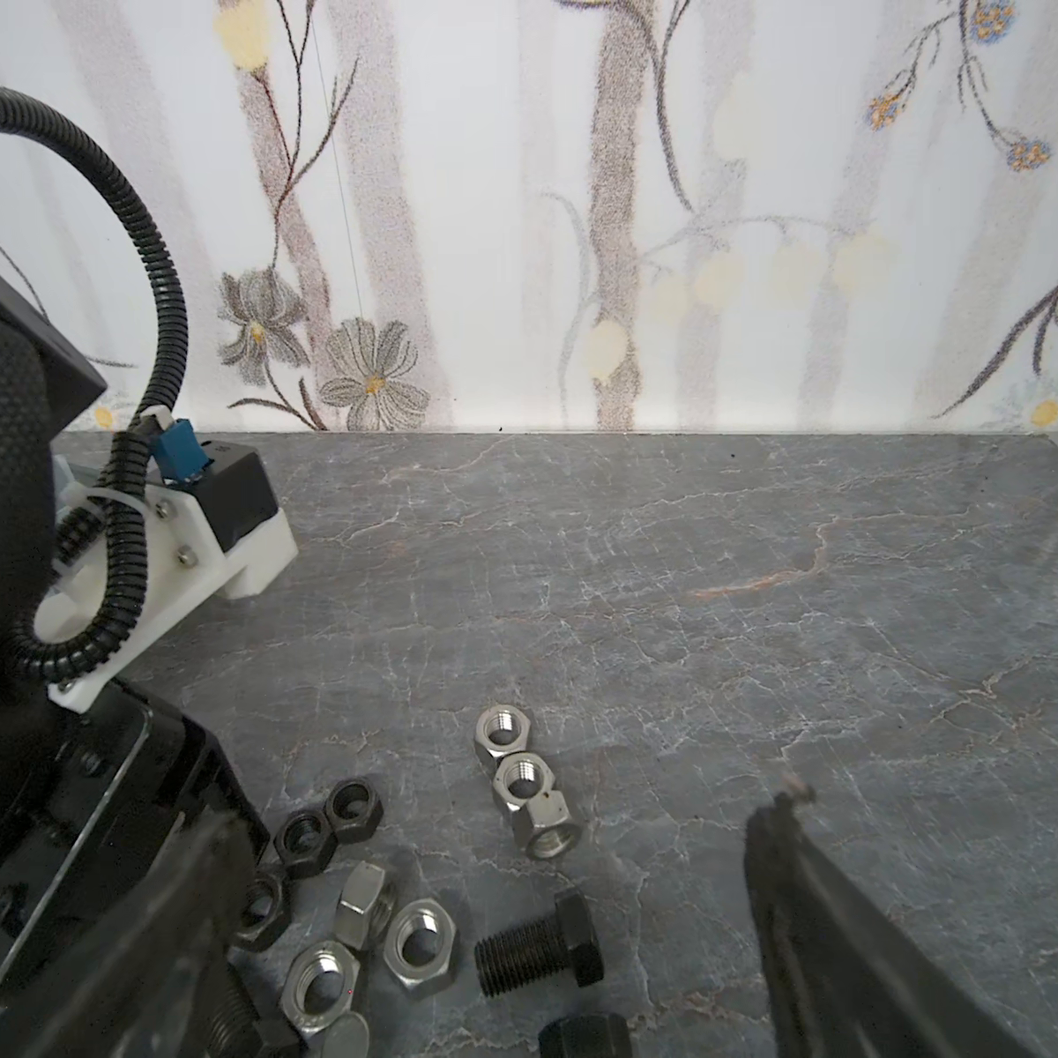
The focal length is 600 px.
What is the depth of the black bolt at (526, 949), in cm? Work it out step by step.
Real size ≈ 4.1 cm
Opposite edges: (476, 962), (594, 933)
Size in pixels = √((594 − 476)² + (962 − 933)²) = 122 px
Distance from the camera = focal length × real size / size in pixels = 600 × 4.1 / 122 = 20.2 cm
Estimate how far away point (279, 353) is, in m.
0.525
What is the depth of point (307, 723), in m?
0.297
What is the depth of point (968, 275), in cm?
42.9
